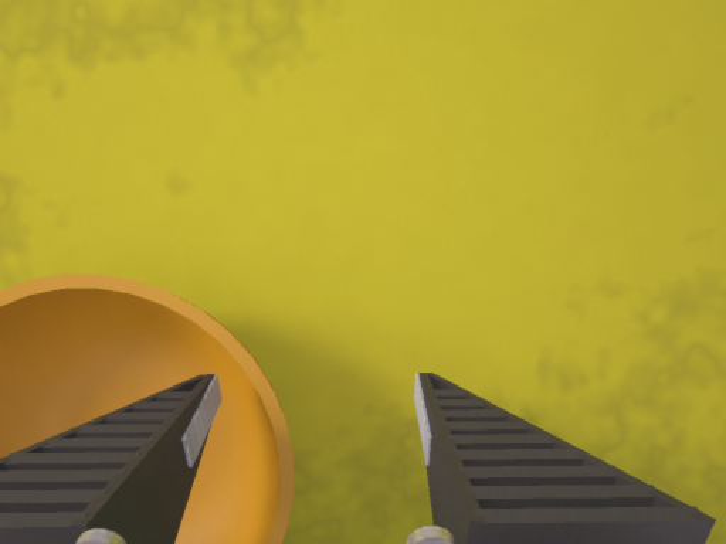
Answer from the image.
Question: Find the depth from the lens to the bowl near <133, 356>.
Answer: 11.0 centimetres

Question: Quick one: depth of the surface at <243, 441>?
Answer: 11.0 centimetres

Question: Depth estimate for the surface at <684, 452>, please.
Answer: 11.5 centimetres

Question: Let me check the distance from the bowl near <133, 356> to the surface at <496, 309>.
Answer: 9.7 centimetres

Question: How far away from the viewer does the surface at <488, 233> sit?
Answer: 11.0 centimetres

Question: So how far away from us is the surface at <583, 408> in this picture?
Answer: 11.4 centimetres

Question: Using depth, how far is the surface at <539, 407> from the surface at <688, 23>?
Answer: 10.6 centimetres

